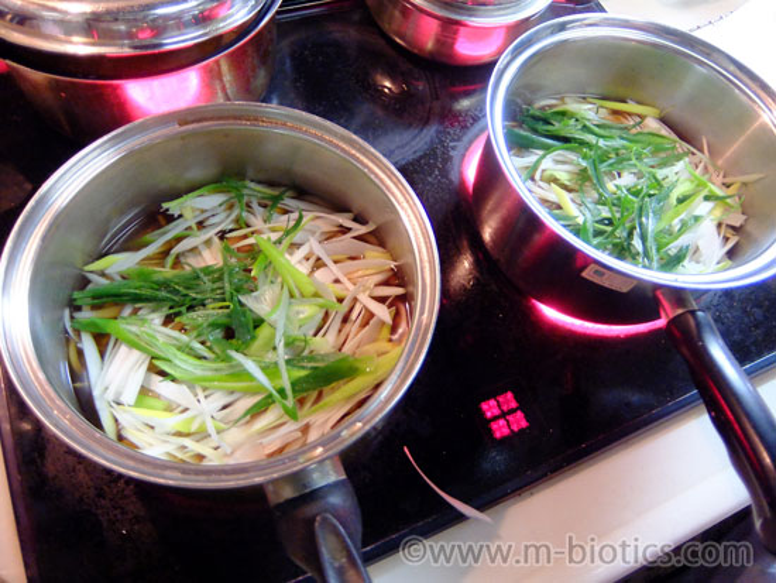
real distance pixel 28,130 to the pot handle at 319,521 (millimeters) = 319
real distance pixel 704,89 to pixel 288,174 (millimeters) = 277
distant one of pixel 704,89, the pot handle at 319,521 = pixel 704,89
